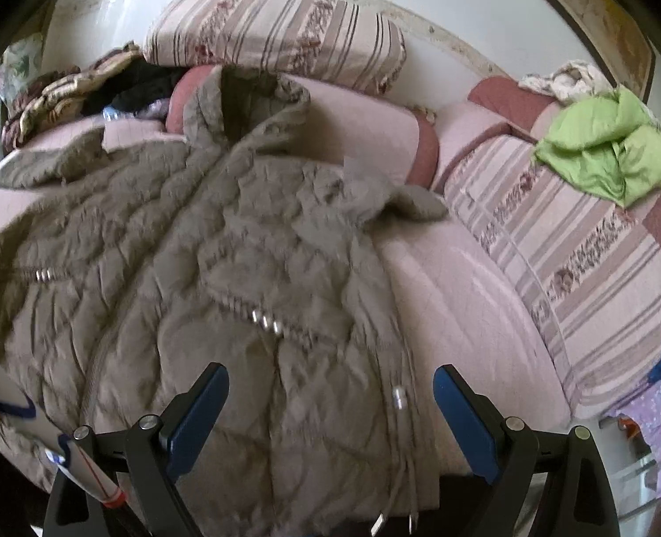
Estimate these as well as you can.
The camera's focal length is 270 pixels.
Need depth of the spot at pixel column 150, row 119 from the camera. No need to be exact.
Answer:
~0.58 metres
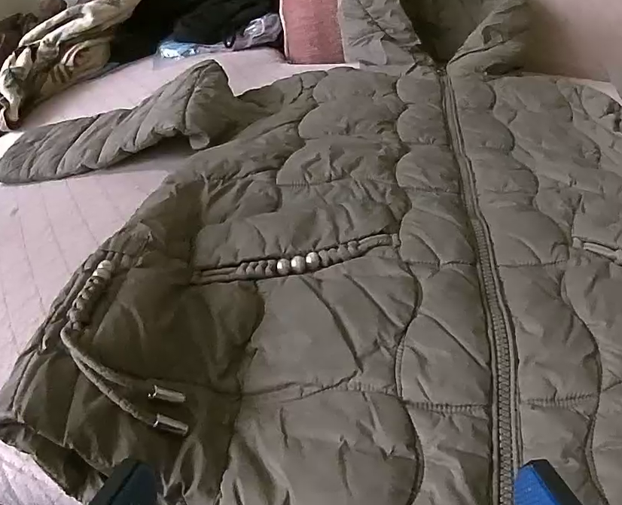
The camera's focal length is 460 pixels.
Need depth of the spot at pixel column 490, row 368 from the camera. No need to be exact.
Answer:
~0.22 metres
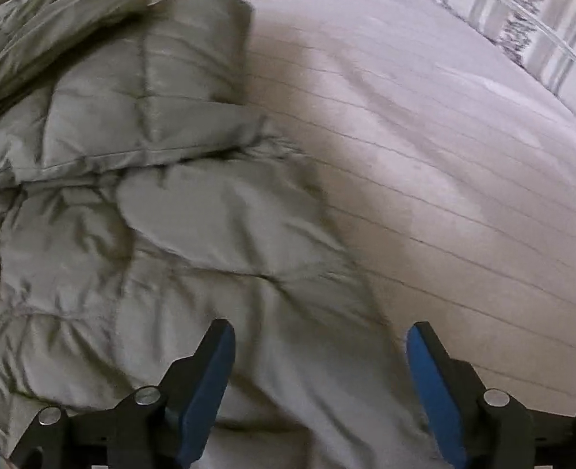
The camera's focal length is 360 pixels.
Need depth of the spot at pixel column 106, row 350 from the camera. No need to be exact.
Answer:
~0.14 metres
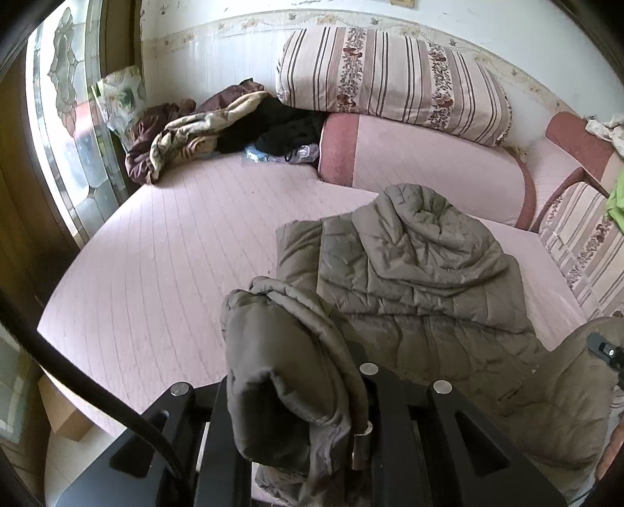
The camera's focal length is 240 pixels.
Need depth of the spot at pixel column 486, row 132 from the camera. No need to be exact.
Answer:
~0.54 metres
